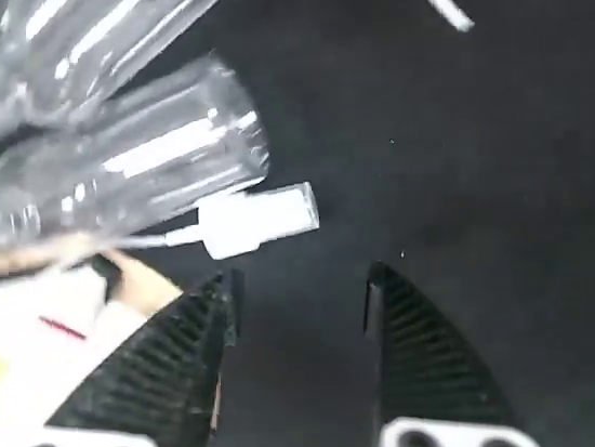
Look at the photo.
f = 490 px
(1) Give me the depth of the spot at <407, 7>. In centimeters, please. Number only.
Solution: 15.6
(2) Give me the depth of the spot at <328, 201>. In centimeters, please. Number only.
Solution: 18.9
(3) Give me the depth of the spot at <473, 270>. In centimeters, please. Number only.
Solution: 20.2
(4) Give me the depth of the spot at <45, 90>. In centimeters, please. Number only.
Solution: 16.5
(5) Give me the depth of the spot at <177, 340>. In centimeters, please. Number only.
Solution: 10.5
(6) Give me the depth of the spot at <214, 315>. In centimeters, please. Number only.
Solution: 11.6
